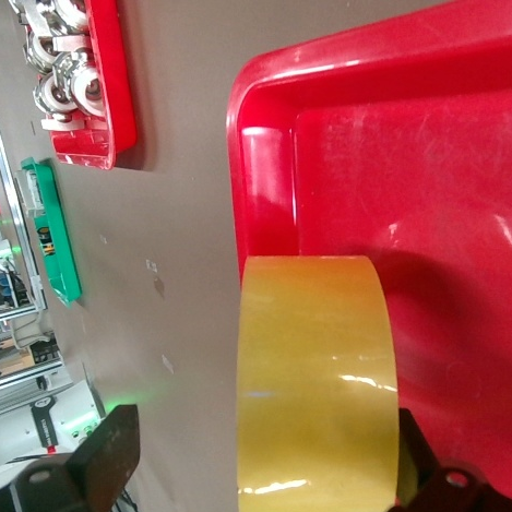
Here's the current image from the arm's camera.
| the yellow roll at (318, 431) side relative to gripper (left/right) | right |
